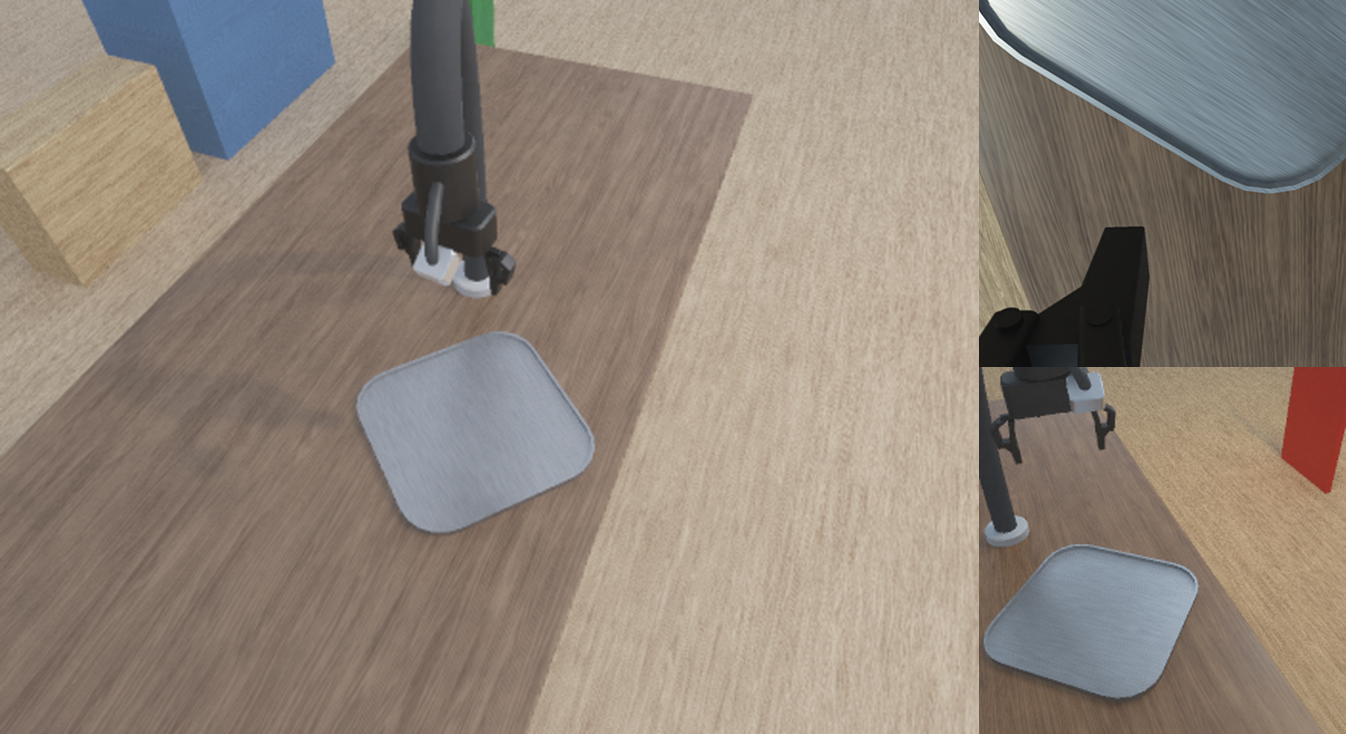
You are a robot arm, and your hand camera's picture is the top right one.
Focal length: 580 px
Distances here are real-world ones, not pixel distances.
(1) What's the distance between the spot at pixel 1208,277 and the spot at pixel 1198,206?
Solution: 8.1 cm
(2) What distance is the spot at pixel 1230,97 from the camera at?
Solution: 43.0 cm
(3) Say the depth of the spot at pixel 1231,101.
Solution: 43.1 cm
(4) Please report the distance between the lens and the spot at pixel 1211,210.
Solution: 49.1 cm
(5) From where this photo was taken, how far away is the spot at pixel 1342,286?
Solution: 52.7 cm
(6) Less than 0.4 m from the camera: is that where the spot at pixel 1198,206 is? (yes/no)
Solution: no
